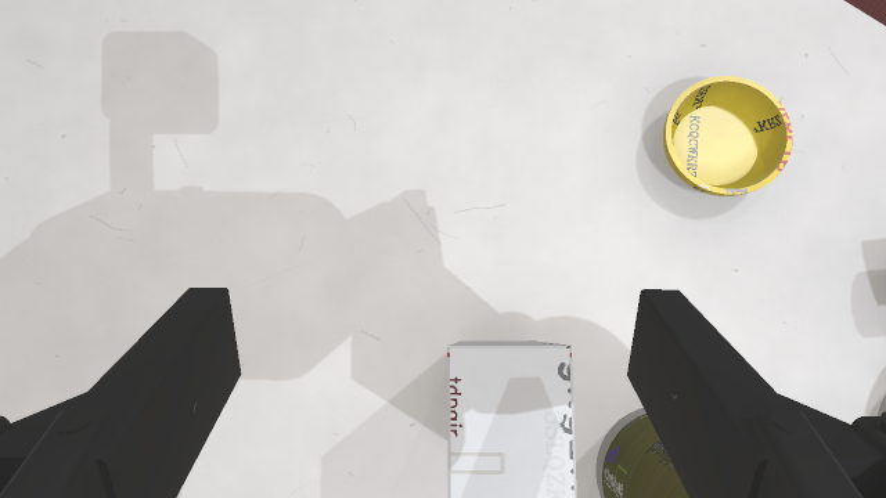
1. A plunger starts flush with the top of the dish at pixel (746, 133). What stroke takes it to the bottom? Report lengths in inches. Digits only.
0.6
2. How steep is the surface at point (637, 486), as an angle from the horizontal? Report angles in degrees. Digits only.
90
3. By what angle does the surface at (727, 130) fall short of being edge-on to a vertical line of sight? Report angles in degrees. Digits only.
90
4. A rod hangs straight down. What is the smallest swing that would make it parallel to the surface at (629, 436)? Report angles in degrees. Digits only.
0
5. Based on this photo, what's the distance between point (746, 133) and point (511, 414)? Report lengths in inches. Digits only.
8.6
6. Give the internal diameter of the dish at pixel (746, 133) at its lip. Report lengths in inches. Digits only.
2.1
